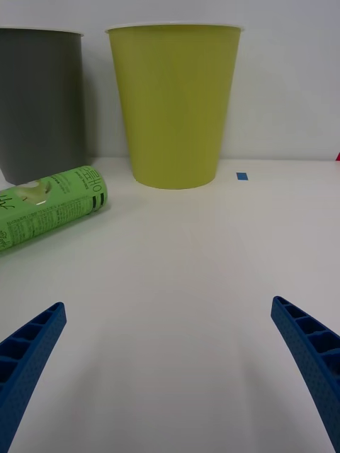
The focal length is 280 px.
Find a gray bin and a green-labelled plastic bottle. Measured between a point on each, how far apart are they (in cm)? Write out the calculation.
Gray bin: pixel (42, 106), depth ≈ 42.3 cm
Green-labelled plastic bottle: pixel (49, 205), depth ≈ 32.5 cm
Offset in the image plane ≈ 16.9 cm
Depth offset = 42.3 - 32.5 = 9.8 cm
Straight-line distance = √(offset in the image plane² + depth offset²) = √(16.9² + 9.8²) = 19.5 cm
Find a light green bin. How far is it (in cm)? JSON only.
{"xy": [173, 106], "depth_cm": 39.4}
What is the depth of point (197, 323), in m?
0.234
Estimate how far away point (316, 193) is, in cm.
45.8
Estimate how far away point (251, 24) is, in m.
0.480
